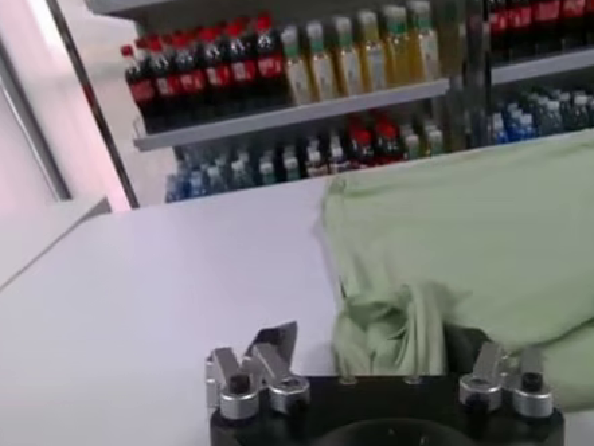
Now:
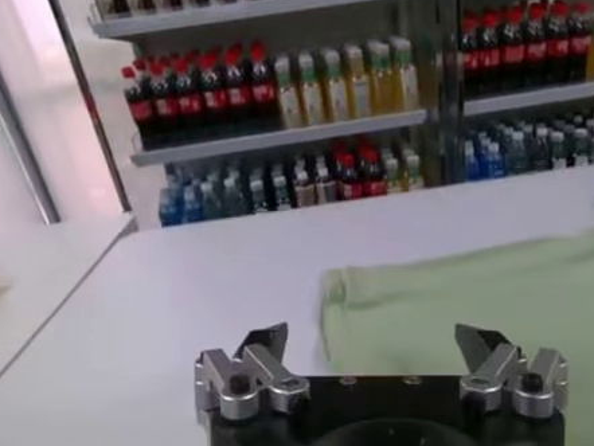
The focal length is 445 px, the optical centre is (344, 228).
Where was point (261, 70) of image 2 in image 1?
[266, 42]
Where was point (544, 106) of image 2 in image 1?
[583, 71]
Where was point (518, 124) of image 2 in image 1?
[553, 92]
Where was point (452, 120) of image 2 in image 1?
[478, 90]
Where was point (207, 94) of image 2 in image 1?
[210, 71]
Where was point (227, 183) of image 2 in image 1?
[236, 166]
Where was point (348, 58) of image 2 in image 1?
[361, 24]
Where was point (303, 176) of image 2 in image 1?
[315, 157]
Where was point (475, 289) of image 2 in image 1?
[504, 279]
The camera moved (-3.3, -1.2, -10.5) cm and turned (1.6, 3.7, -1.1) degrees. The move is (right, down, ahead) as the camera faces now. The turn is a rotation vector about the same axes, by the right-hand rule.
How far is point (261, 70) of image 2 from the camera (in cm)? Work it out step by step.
Same point in image 1: (266, 42)
Lens distortion: small
With the camera's turn undone = (266, 42) rotated by (-1.6, -3.7, 1.1) degrees = (241, 52)
Disparity in x = 241 - 261 = -20 px
Pixels from centre = 241 - 344 = -103 px
Depth = (focal length × move right - pixels from centre × move ahead) / disparity = (445 × (-3.3) - (-103) × (-10.5)) / (-20) = (-1468.5 - 1081.5) / (-20) = -2550 / (-20) = 127.5 cm
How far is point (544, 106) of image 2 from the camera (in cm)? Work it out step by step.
Same point in image 1: (583, 71)
Lens distortion: small
With the camera's turn undone = (583, 71) rotated by (-1.6, -3.7, 1.1) degrees = (548, 94)
Disparity in y = 94 - 106 = -12 px
Pixels from centre = 94 - 228 = -134 px
Depth = (focal length × move down - pixels from centre × move ahead) / disparity = (445 × (-1.2) - (-134) × (-10.5)) / (-12) = (-534 - 1407) / (-12) = -1941 / (-12) = 161.8 cm
